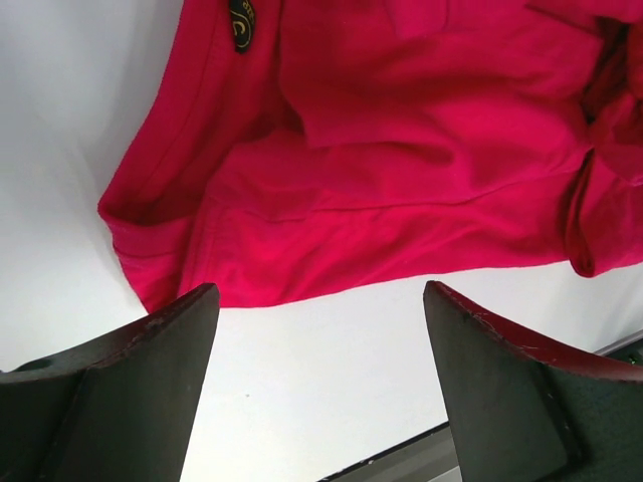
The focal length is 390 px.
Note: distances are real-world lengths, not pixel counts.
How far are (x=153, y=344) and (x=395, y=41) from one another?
0.14 meters

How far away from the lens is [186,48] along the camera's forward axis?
5.16 inches

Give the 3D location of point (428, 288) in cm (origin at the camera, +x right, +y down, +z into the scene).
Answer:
(3.9, 1.7, 14.8)

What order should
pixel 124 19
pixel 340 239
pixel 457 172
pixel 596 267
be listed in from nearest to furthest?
pixel 124 19 < pixel 457 172 < pixel 340 239 < pixel 596 267

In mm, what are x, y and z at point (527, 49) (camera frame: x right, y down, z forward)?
(97, -93, 185)

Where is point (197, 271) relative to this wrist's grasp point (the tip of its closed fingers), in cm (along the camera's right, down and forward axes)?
(-5.2, -0.6, 1.5)

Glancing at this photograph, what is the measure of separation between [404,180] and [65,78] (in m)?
0.13

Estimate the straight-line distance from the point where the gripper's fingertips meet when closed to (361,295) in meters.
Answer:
0.10

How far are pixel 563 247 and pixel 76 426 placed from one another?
0.946 feet

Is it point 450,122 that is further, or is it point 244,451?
point 244,451

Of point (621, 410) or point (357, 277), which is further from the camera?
point (357, 277)

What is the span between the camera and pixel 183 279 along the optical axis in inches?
6.52

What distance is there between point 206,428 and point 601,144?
0.947ft

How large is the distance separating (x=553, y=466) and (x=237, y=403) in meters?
0.22

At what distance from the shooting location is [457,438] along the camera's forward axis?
4.51 inches

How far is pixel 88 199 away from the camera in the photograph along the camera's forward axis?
0.492ft

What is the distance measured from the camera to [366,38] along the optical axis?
0.495ft

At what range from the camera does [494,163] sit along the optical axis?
193mm

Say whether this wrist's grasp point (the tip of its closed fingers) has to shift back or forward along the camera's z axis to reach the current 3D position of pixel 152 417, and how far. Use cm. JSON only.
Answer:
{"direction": "back", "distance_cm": 5.7}

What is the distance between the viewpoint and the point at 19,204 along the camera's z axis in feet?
0.46

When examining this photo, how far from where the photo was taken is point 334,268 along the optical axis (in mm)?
216

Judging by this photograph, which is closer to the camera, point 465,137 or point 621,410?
point 621,410

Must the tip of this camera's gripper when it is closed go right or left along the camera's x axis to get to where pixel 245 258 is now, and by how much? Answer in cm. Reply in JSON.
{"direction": "left", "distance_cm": 3.4}

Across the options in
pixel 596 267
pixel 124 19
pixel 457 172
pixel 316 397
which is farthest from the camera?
pixel 316 397

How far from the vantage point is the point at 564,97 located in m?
0.21

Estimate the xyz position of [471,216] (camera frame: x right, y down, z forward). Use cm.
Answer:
(8.6, -1.6, 23.1)

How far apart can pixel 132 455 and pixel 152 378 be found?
0.02 m
